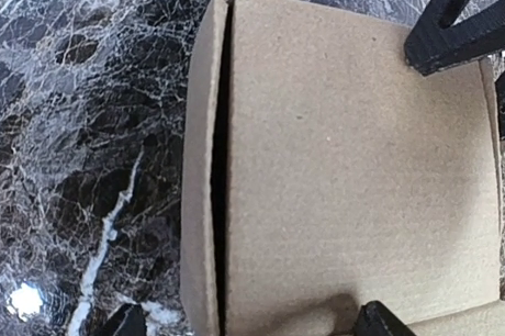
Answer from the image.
Input: Toward which side of the image, left or right, must the small bright glare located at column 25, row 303 move to be horizontally centred?
(A) right
(B) left
Output: A
Input: Looking at the picture, is the box located at column 341, row 178 to the right or to the left of the fingertips?
(A) left
(B) right
Output: B
Input: Does a forward translation of 10 millimetres carry the gripper's fingertips past the point level with the box located at column 341, row 178?
(A) No
(B) Yes
Output: A
Input: Considering only the image's vertical axis, to reach the box located at column 341, row 178, which way does the small bright glare need to move?
(A) up
(B) down
Output: A
